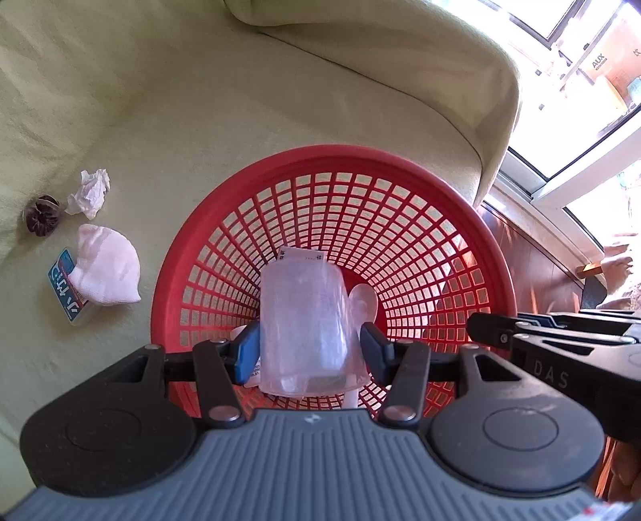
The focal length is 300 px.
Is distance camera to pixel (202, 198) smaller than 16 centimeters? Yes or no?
No.
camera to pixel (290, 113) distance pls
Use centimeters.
40.4 centimeters.
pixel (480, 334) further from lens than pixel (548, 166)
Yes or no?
No.
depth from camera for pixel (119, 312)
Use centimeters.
29.3 centimeters.
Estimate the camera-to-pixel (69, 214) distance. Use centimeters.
31.4 centimeters.
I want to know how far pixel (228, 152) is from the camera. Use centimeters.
37.2 centimeters.
